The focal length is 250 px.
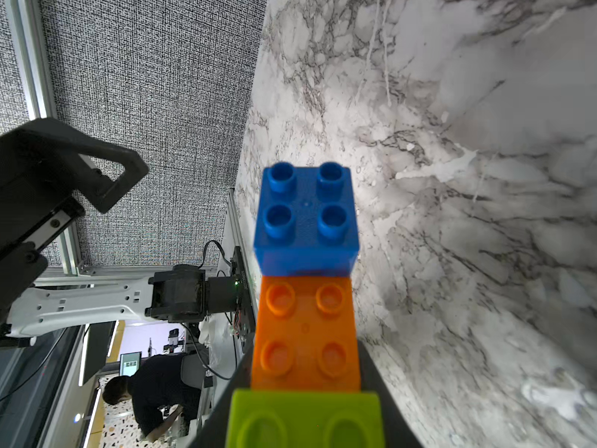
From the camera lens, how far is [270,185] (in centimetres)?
8.5

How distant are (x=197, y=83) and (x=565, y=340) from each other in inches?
27.11

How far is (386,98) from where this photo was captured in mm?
171

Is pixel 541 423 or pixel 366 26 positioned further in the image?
pixel 366 26

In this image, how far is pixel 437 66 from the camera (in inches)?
5.34

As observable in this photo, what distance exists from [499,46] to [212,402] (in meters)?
0.96

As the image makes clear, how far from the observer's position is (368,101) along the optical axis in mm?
188

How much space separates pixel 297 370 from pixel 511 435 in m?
0.10

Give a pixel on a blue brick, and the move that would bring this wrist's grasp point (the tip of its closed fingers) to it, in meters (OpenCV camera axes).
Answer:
(307, 217), offset (0.001, -0.050, -0.018)

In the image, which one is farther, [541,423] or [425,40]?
[425,40]

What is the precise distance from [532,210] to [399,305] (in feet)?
0.27

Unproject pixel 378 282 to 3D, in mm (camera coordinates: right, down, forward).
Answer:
(54, 37, 169)

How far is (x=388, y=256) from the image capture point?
0.16 meters

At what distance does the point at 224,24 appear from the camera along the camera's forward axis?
54.1 cm

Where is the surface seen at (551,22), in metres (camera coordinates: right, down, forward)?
(0.097, -0.071, 0.092)

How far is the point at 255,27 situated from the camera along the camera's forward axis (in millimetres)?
559

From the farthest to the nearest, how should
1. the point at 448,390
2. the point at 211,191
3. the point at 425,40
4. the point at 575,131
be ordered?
the point at 211,191, the point at 425,40, the point at 448,390, the point at 575,131

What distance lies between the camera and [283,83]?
36.9 cm
